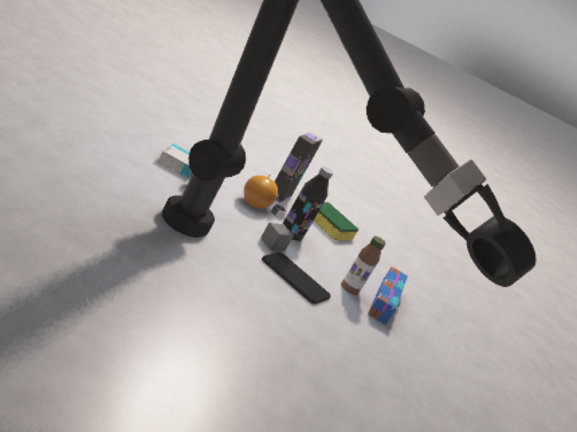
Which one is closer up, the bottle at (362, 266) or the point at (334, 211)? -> the bottle at (362, 266)
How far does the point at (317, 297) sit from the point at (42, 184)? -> Looks like 2 ft.
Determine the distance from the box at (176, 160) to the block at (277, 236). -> About 1 ft apart.
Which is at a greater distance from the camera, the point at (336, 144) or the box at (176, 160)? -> The farther one is the point at (336, 144).
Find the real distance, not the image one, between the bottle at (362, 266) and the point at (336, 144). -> I'd say 3 ft.
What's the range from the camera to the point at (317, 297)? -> Its depth is about 5 ft.
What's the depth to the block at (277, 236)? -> Around 5 ft.
